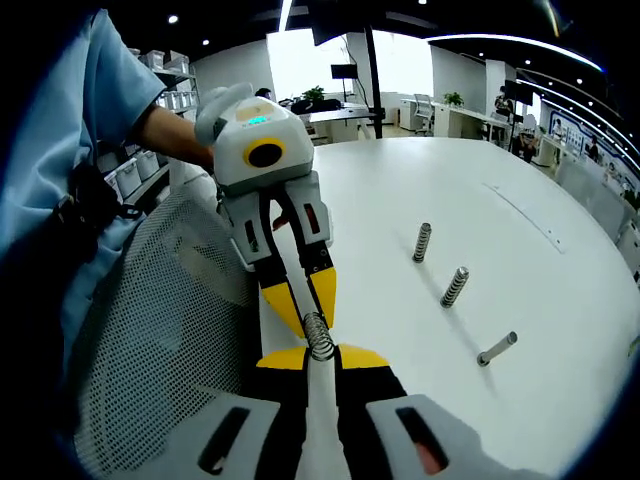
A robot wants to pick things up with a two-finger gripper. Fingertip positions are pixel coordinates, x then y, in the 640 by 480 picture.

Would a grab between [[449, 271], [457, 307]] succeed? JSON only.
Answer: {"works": true}

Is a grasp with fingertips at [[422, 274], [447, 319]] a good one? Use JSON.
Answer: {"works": false, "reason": "misses"}

